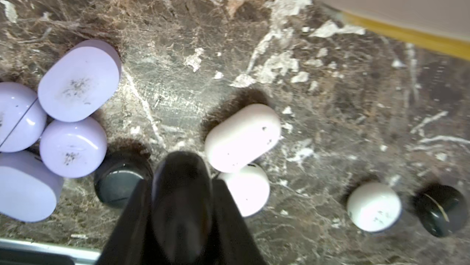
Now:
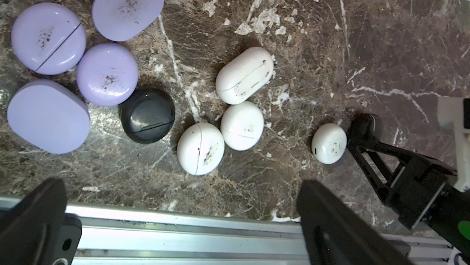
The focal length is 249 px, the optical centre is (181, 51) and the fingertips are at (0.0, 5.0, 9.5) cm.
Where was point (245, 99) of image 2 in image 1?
[242, 166]
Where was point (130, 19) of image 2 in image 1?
[79, 101]
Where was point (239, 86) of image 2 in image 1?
[230, 156]
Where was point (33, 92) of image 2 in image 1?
out of view
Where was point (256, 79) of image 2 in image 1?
[253, 149]
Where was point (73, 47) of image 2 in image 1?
[27, 129]
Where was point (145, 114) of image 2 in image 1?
[114, 187]
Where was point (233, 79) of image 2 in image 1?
[222, 147]
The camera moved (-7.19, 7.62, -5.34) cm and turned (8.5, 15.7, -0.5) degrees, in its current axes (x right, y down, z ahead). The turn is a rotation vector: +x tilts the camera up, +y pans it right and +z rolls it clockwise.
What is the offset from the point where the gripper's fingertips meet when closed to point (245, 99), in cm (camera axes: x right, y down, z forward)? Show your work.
In image 1: (242, 166)
Lens distortion: small
Without the rotation = (242, 166) rotated by (-8.5, -15.7, 0.5) degrees = (173, 211)
Disparity in y = 211 − 99 = 112 px
Pixels from centre = 211 − 51 = 160 px
Depth = (focal length × move down − pixels from centre × move ahead) / disparity = (249 × 7.62 − 160 × (-5.34)) / 112 = (1897.38 − (-854.4)) / 112 = 2751.78 / 112 = 24.6 cm
Right of the camera ≈ 6.4 cm
Down from the camera ≈ 4.4 cm
Offset = (right, down, depth) − fingertips = (6.4, 4.4, 24.6) − (0.0, 5.0, 9.5) = (6.4, -0.6, 15.1) cm
Between the fingers? no
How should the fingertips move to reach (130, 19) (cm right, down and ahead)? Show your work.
In image 1: (79, 101)
Lens distortion: small
Without the rotation = (79, 101) rotated by (-8.5, -15.7, 0.5) degrees = (-22, 153)
Disparity in x = -22 − 130 = -152 px
Pixels from centre = -22 − 181 = -203 px
Depth = (focal length × move right − pixels from centre × move ahead) / disparity = (249 × (-7.19) − (-203) × (-5.34)) / (-152) = (-1790.31 − 1084.02) / (-152) = -2874.33 / (-152) = 18.9 cm
Right of the camera = (x − centre x) × depth / focal length = (130 − 181) × 18.9 / 249 = -3.9 cm
Down from the camera = (y − centre y) × depth / focal length = (19 − 51) × 18.9 / 249 = -2.4 cm
Offset = (right, down, depth) − fingertips = (-3.9, -2.4, 18.9) − (0.0, 5.0, 9.5) = (-3.9, -7.4, 9.4) cm
Between the fingers? no
